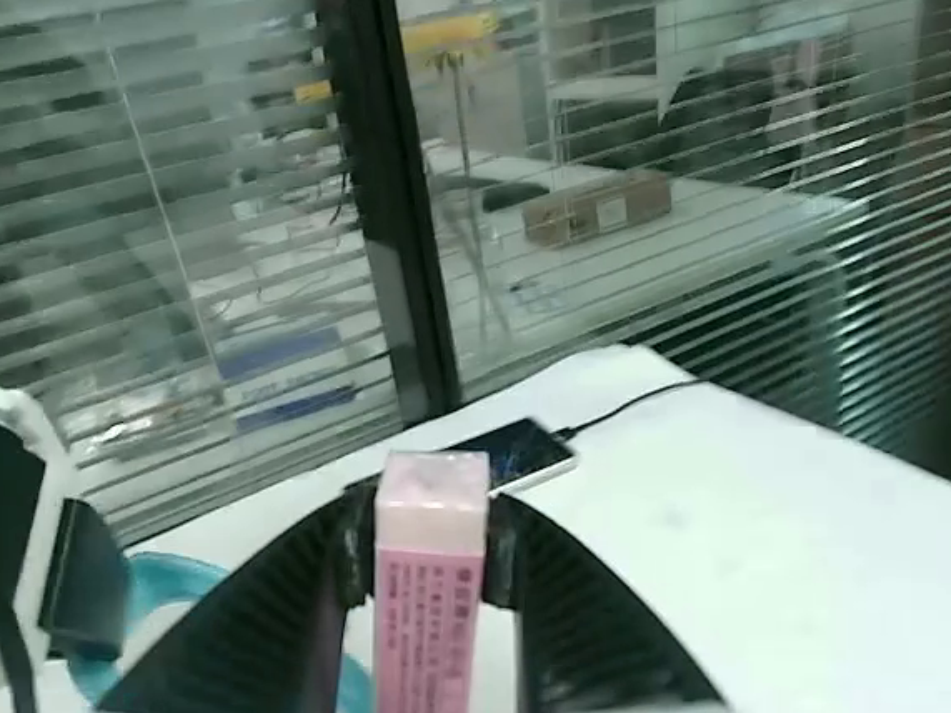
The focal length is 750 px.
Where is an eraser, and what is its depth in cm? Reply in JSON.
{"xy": [430, 652], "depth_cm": 13.3}
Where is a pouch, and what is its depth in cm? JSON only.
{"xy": [162, 587], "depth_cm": 20.4}
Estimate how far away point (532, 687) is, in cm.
8.7
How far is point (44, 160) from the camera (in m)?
0.544
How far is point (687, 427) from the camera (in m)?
0.600
